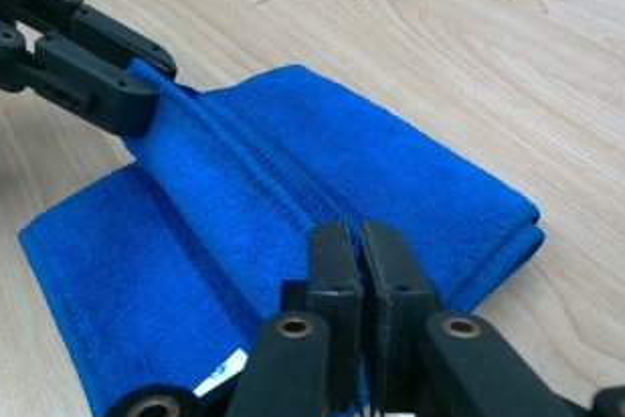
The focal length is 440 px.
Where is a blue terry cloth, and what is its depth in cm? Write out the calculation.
Location: (166, 252)
Edge pixels: (32, 264), (440, 145)
Size in the image = sqrt((440 - 32)^2 + (264 - 145)^2) = 425 px
Actual size ≈ 16.2 cm
Distance = focal length * actual size / size in the image = 440 * 16.2 / 425 = 16.8 cm
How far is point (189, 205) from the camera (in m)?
0.145
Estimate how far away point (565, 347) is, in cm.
14.5
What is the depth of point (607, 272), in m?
0.158
